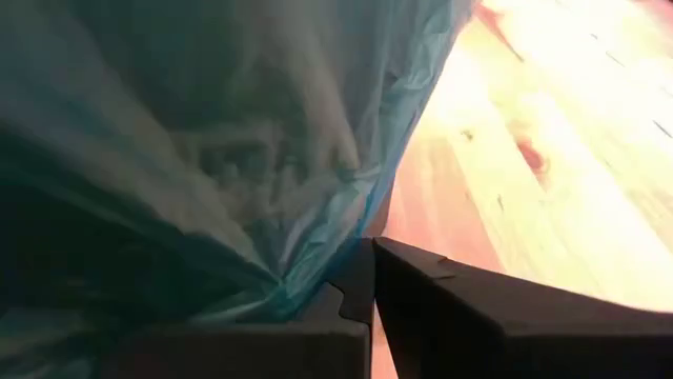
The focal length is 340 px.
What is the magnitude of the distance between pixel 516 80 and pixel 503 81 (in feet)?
0.039

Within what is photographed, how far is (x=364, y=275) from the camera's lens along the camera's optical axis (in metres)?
0.078

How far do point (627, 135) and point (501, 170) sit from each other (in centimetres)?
10.0

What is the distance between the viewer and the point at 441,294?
0.061 metres

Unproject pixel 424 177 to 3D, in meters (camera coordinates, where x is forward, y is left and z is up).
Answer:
(0.233, -0.059, 0.010)

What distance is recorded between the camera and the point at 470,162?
23.8 cm

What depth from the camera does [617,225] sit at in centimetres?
19.5

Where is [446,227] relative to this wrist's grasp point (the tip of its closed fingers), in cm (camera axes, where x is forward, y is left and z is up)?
(9.6, -5.5, -0.3)

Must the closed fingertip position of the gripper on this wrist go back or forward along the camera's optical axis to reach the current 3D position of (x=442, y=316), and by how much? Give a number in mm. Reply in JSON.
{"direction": "back", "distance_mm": 51}

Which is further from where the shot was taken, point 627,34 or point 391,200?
point 627,34

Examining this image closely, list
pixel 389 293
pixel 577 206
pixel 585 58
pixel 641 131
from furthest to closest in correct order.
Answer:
pixel 585 58 → pixel 641 131 → pixel 577 206 → pixel 389 293

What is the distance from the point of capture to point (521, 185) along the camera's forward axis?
8.69 inches

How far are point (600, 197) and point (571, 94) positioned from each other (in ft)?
0.367

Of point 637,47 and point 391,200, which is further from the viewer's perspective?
point 637,47

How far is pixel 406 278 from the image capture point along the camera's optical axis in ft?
0.245

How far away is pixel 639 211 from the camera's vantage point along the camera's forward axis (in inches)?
7.89

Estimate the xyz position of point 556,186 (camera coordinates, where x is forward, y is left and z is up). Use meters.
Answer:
(0.218, -0.141, 0.003)

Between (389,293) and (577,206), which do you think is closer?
(389,293)

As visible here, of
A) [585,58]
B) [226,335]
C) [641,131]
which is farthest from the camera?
[585,58]

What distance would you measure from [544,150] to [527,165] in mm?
22

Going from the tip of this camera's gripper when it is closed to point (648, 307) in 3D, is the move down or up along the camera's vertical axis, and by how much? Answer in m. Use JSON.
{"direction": "down", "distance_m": 0.038}

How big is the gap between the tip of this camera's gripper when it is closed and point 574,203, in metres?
0.168

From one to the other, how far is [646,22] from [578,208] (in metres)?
0.277

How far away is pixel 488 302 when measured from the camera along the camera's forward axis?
0.051m

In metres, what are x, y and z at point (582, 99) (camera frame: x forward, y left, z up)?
(0.272, -0.197, 0.074)

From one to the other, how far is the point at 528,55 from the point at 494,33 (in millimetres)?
51

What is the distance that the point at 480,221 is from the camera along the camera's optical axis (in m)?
0.206
